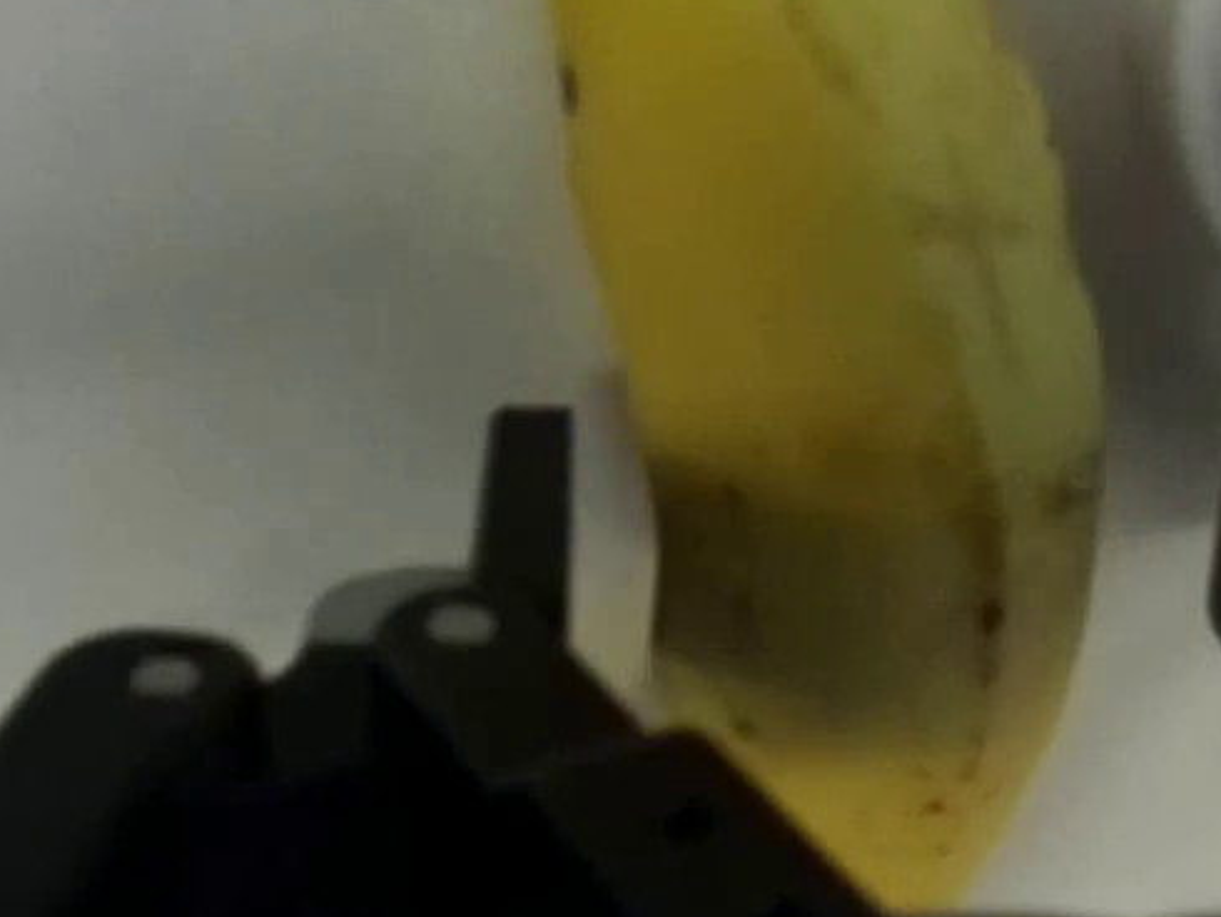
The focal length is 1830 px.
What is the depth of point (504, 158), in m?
0.15
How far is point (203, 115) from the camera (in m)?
0.15
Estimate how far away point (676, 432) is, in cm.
14.0
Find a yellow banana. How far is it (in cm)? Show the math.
Position in the image: (818, 203)
Edges: (619, 351), (1074, 273)
Span in pixels = √((1074 - 619)² + (351 - 273)²) = 462 px
True span ≈ 3.3 cm
Distance from the camera = focal length · true span / span in pixels = 1830 · 3.3 / 462 = 13.1 cm
